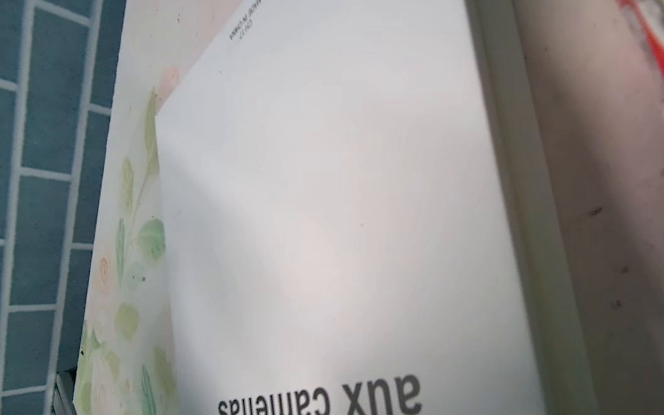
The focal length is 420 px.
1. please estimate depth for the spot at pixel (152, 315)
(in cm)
Roughly 29.8 cm.
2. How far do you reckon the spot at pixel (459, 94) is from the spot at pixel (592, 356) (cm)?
Roughly 6.4 cm.
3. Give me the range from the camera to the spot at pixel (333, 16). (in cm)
Roughly 13.6 cm.
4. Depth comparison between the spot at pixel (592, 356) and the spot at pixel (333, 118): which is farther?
The spot at pixel (333, 118).
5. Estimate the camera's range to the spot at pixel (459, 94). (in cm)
Roughly 9.6 cm.
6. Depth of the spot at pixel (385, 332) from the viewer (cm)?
Roughly 10.4 cm.
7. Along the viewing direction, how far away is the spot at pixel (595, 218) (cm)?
Roughly 9.0 cm.
